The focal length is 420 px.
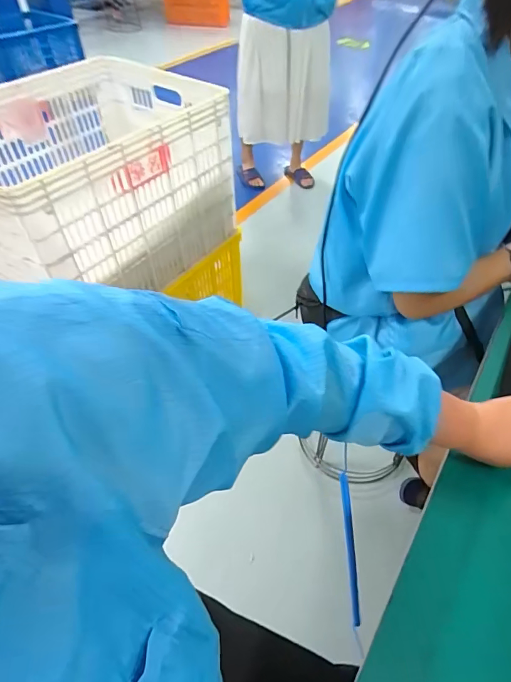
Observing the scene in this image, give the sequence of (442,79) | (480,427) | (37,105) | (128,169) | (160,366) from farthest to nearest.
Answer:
(37,105)
(128,169)
(442,79)
(480,427)
(160,366)

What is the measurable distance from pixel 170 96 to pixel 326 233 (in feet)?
2.776

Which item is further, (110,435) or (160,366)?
(160,366)

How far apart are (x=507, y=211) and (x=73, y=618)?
0.703m

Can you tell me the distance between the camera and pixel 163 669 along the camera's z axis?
7.89 inches

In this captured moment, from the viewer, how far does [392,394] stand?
36.7 centimetres

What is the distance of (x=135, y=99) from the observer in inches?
54.02

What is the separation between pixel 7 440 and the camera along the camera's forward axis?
0.505 feet

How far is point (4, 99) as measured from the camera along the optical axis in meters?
1.190

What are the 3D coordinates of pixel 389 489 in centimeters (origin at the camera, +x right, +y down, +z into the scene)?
(41.8, 46.6, 120.5)

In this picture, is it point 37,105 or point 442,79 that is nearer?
point 442,79

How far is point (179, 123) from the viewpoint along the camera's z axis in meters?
1.107

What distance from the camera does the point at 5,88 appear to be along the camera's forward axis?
3.890 ft

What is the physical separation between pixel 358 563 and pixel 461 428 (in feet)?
2.955

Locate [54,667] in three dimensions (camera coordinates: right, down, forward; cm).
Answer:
(-7.7, 12.8, 15.9)

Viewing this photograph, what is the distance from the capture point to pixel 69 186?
2.949ft

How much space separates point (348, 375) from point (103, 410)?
0.236 m

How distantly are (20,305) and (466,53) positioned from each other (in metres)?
0.611

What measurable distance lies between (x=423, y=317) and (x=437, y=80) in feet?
1.051

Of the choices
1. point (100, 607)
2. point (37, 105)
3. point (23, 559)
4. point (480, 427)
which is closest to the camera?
point (23, 559)

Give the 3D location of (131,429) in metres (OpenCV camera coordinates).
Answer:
(-0.058, 0.044, 0.203)

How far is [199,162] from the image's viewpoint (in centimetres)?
118.6

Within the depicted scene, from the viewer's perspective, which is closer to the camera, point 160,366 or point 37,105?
point 160,366
